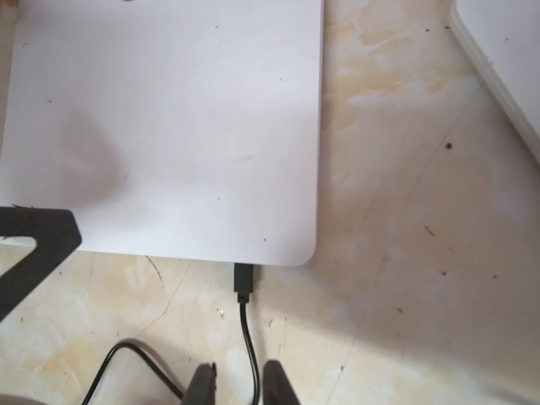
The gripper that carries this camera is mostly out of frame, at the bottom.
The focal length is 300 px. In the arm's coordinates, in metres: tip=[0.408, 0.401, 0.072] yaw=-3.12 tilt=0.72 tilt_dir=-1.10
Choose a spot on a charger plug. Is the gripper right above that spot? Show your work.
Charger plug: at (244, 279)
Where the gripper would land: (277, 348)
Error right in the picture ≈ -0.013 m
Error up in the picture ≈ 0.031 m
Picture right, in the arm's axes = (cos(yaw), sin(yaw)) = (cos(-3.12), sin(-3.12)) = (-1.000, -0.022)
Picture up, in the arm's axes = (-sin(yaw), cos(yaw)) = (0.022, -1.000)
Move = error right × picture right + error up × picture up = -0.013 × (-1.000, -0.022) + 0.031 × (0.022, -1.000) = (0.014, -0.031) m
New position = tip + move = (0.408, 0.401) + (0.014, -0.031) = (0.422, 0.370) m
Distance to move = √(0.014² + (-0.031)²) = 0.034 m
Lined up (within 0.02 m)? 0.034 ≥ 0.02, so no
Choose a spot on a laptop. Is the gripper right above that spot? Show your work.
Laptop: at (174, 114)
Where the gripper would land: (277, 348)
Error right in the picture ≈ -0.049 m
Error up in the picture ≈ 0.111 m
Picture right, in the arm's axes = (cos(yaw), sin(yaw)) = (cos(-3.12), sin(-3.12)) = (-1.000, -0.022)
Picture up, in the arm's axes = (-sin(yaw), cos(yaw)) = (0.022, -1.000)
Move = error right × picture right + error up × picture up = -0.049 × (-1.000, -0.022) + 0.111 × (0.022, -1.000) = (0.051, -0.110) m
New position = tip + move = (0.408, 0.401) + (0.051, -0.110) = (0.459, 0.291) m
Distance to move = √(0.051² + (-0.110)²) = 0.121 m
Lined up (within 0.02 m)? 0.121 ≥ 0.02, so no
